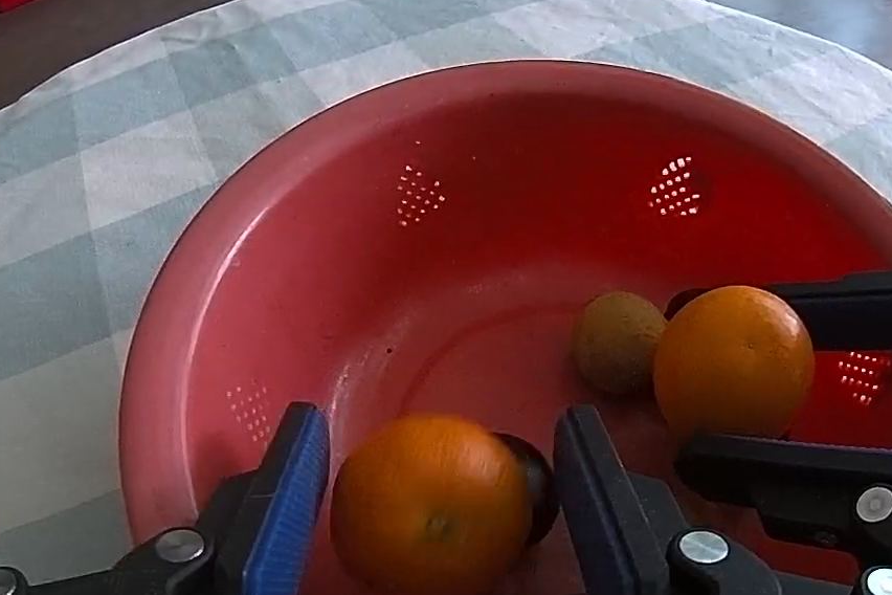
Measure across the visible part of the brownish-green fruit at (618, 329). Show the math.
Physical size ≈ 2.9 cm
Opposite edges: (601, 395), (629, 292)
Size in the image = √((629 − 601)² + (395 − 292)²) = 107 px
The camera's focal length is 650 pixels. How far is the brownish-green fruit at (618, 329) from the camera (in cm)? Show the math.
Distance = focal length × physical size ÷ size in the image = 650 × 2.9 ÷ 107 = 17.6 cm
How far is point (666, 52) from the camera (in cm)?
29.9
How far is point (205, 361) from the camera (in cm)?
12.7
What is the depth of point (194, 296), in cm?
13.1
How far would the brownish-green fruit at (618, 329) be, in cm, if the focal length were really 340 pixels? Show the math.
Distance = focal length × physical size ÷ size in the image = 340 × 2.9 ÷ 107 = 9.2 cm
